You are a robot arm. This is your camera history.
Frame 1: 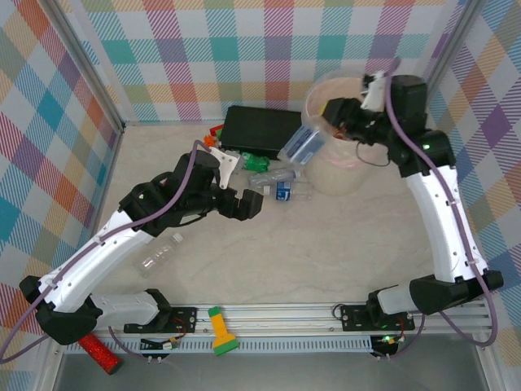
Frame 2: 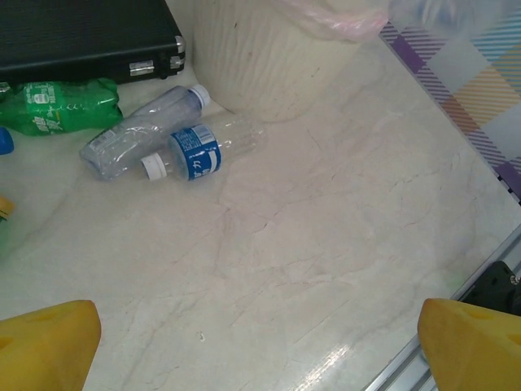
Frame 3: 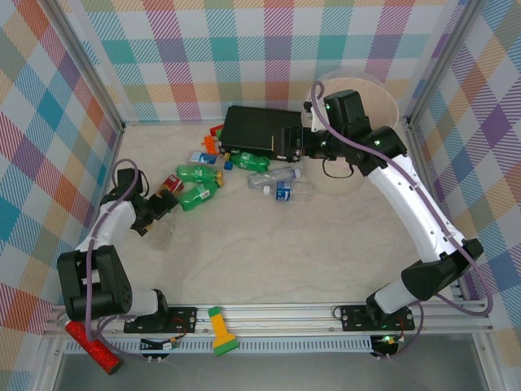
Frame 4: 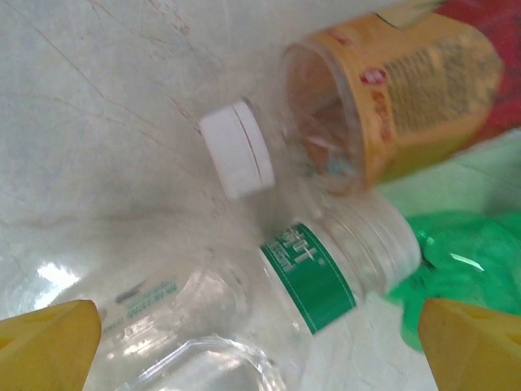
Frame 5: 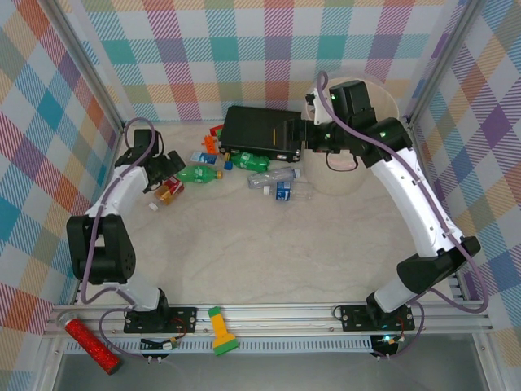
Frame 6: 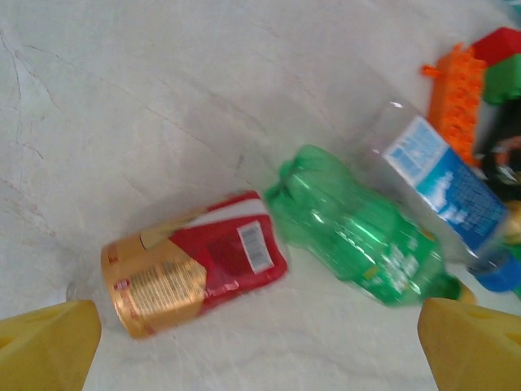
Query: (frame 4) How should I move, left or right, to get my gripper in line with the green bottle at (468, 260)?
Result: Right
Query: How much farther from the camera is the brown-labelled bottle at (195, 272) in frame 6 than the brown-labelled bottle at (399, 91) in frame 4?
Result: 70 millimeters
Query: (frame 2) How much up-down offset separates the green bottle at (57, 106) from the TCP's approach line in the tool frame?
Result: Up: 6 millimeters
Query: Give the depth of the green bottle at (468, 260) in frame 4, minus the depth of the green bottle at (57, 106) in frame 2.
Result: -241 millimeters
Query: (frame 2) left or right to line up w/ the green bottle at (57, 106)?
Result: Left
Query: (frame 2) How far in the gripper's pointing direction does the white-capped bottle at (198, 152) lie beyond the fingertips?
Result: 297 millimeters
